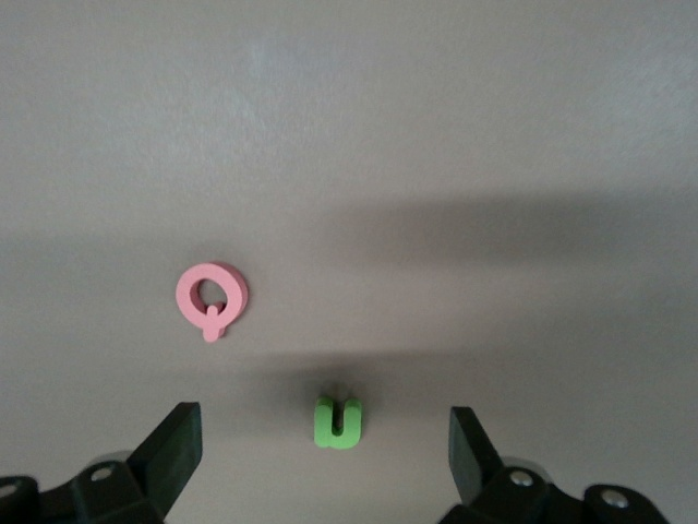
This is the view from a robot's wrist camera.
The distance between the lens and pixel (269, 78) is 18.5 cm.
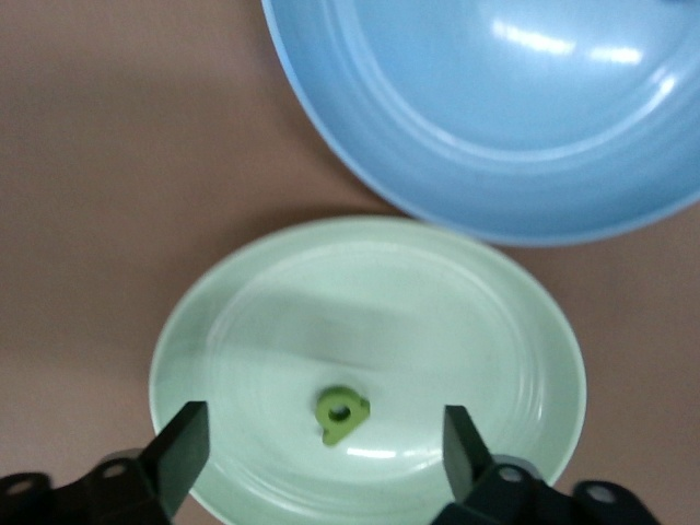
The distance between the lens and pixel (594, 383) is 21.3 cm.
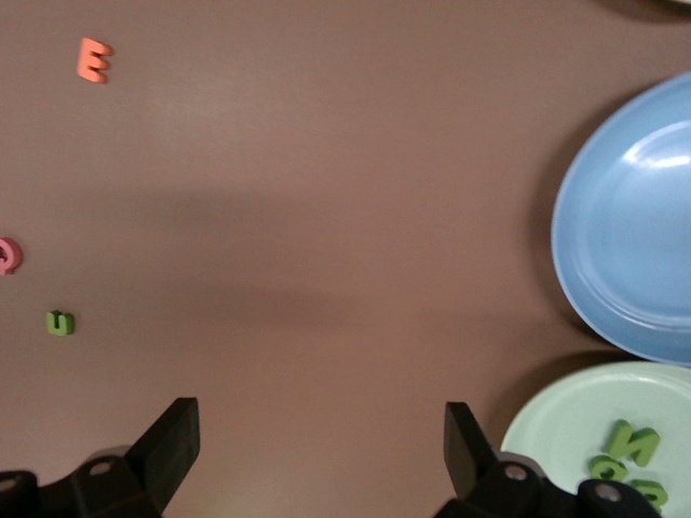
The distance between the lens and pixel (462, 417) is 13.6 cm.
